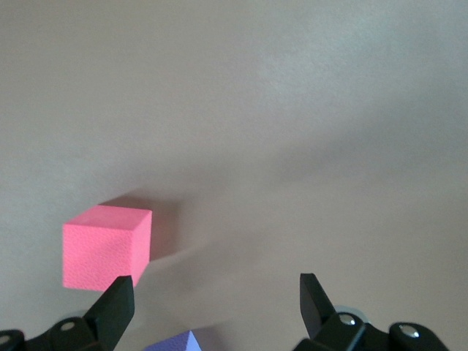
the pink block forward offset from the fingertips along the gripper's axis ... 7.9 centimeters.
TCP lateral offset to the pink block ... 9.9 centimeters to the left.
